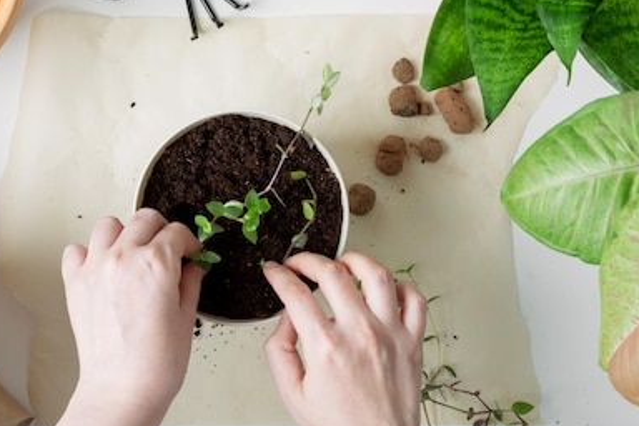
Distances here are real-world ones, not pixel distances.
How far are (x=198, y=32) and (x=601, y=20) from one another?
1.37ft

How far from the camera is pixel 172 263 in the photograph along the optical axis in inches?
27.9

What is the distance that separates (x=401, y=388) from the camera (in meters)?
0.71

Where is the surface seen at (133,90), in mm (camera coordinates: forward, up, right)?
(921, 125, -190)

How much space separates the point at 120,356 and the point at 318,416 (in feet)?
0.53

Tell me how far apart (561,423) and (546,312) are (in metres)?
0.11

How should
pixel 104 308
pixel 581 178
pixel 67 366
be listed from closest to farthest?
pixel 581 178, pixel 104 308, pixel 67 366

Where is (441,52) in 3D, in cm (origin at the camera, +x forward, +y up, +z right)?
(68, 12, 9)

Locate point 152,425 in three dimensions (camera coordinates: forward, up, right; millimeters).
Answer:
(720, -169, -133)

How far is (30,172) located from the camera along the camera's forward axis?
35.9 inches

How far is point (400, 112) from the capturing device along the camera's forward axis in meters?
0.92

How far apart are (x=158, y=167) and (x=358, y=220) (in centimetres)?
23

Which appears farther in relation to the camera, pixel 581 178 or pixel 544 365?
pixel 544 365

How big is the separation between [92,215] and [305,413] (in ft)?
1.10

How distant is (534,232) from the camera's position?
617mm

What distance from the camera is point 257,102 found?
0.93 metres

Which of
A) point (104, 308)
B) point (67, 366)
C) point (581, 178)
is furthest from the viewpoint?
point (67, 366)

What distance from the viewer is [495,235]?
0.94 metres

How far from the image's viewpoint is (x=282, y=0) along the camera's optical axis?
0.93 m

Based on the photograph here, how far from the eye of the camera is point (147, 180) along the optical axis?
786 millimetres

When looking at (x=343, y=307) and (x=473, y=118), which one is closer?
(x=343, y=307)

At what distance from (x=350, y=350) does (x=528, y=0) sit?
28 cm

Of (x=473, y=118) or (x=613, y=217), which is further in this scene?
(x=473, y=118)
